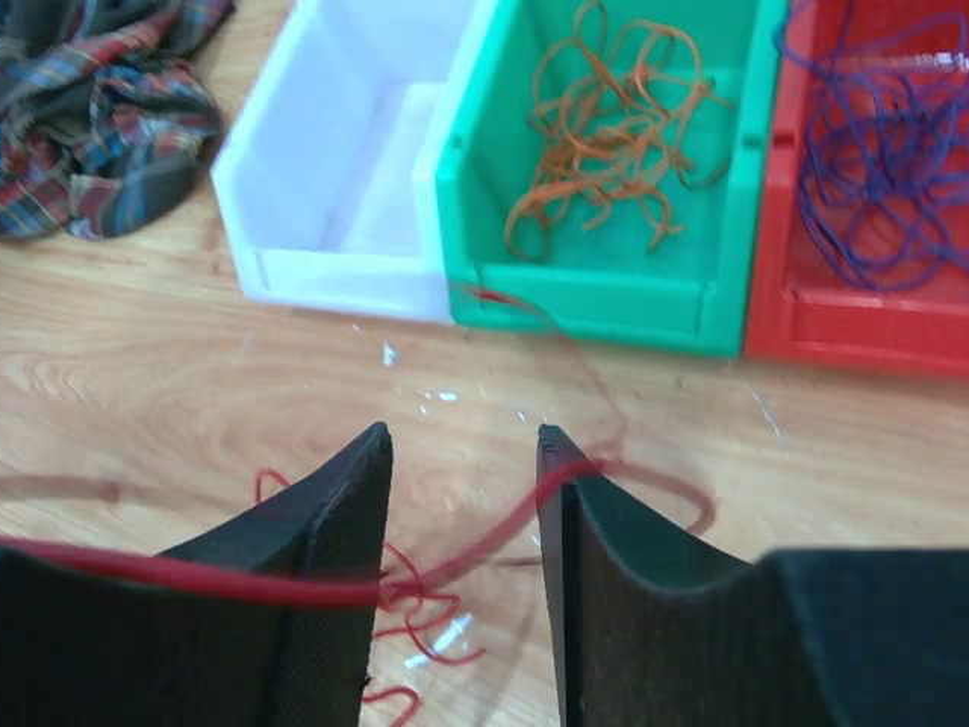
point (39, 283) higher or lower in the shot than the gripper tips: higher
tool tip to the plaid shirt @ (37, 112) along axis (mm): 312
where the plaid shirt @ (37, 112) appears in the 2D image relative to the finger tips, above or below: above
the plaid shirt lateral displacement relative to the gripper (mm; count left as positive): 292
